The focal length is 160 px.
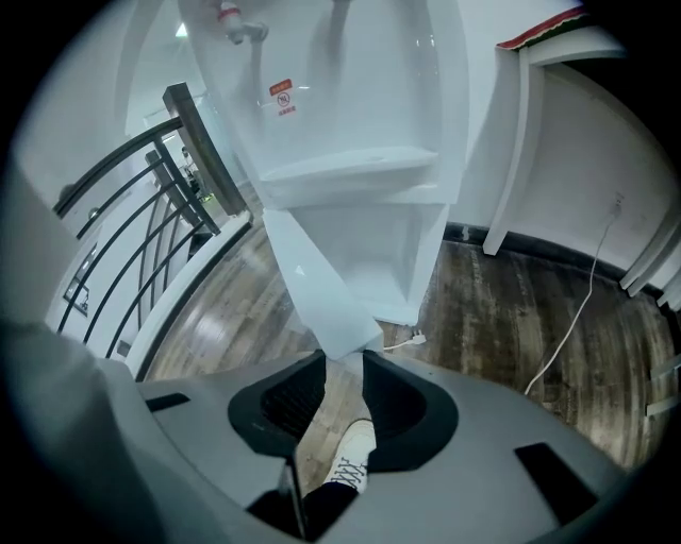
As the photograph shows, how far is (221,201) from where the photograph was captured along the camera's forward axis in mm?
1088

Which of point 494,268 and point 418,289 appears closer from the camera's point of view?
point 418,289

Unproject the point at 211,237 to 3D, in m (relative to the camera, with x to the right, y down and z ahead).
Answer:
(-1.157, -0.342, 1.158)

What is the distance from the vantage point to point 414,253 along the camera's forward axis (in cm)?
29.1

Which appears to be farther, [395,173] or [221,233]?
[221,233]

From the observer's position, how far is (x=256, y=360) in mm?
497

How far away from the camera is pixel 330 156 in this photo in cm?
18.1

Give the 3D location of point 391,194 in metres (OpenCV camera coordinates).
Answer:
(0.053, -0.092, 0.167)

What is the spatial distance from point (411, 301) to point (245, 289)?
29.72 inches

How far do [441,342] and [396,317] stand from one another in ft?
0.511

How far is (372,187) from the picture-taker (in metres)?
0.157

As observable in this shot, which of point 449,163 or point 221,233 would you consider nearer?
point 449,163

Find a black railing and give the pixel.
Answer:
[161,214]

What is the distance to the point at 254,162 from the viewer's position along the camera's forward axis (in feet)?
0.626

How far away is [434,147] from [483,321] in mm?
525

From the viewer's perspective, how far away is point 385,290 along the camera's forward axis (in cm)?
47.5

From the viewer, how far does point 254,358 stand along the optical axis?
1.648 feet

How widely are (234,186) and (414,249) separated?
147.4 centimetres

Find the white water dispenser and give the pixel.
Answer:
(350, 106)

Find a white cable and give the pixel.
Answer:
(565, 338)
